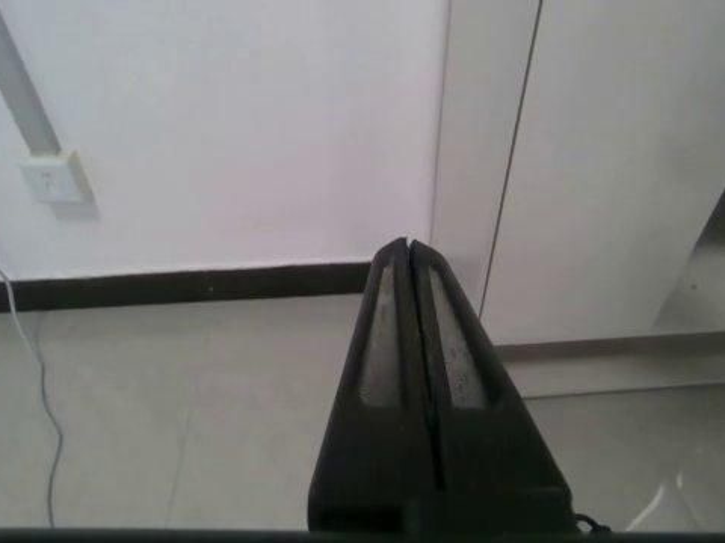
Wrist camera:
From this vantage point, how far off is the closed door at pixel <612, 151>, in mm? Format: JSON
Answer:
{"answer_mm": 427}
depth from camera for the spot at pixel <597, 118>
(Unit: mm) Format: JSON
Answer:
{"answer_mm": 404}
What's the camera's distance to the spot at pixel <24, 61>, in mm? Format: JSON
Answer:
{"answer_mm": 556}
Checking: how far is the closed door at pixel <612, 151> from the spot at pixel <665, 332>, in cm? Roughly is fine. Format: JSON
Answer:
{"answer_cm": 29}
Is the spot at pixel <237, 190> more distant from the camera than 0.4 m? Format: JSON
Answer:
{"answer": true}
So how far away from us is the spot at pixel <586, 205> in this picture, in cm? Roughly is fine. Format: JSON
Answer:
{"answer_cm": 46}
